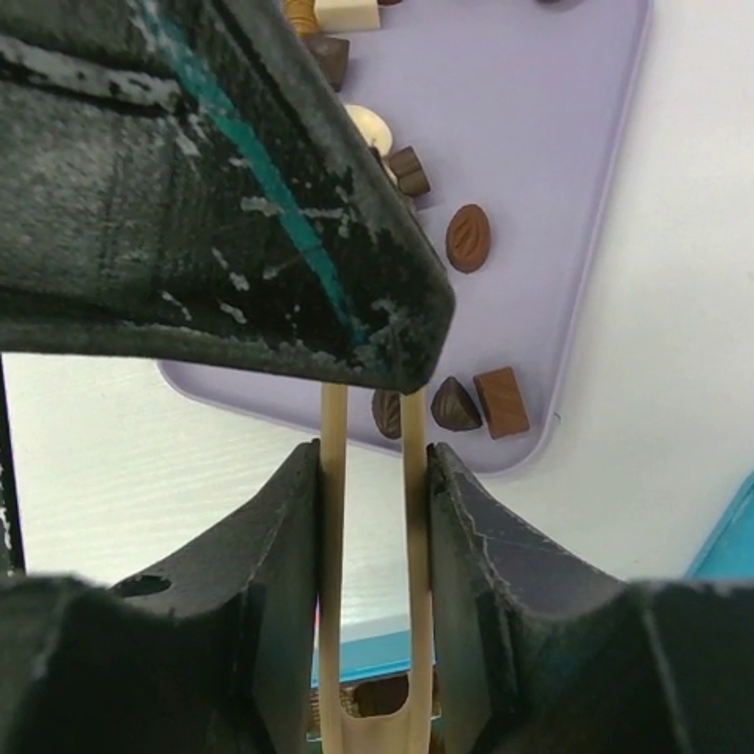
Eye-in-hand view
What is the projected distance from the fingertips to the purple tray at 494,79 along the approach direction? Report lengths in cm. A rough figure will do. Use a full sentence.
In the gripper's forward direction, the gap from the tips to the purple tray at 494,79 measures 29 centimetres.
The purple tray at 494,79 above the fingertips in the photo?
Yes.
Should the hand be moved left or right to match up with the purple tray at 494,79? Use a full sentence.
Aligning the TCP with the purple tray at 494,79 requires a shift to the right.
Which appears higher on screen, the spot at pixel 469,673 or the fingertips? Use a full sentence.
In the picture, the fingertips appear higher than the spot at pixel 469,673.
